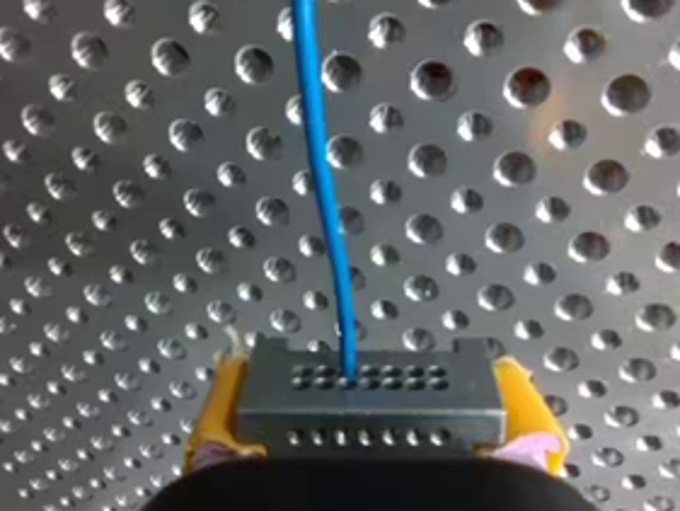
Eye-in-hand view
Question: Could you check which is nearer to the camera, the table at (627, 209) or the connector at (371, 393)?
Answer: I'd say the connector.

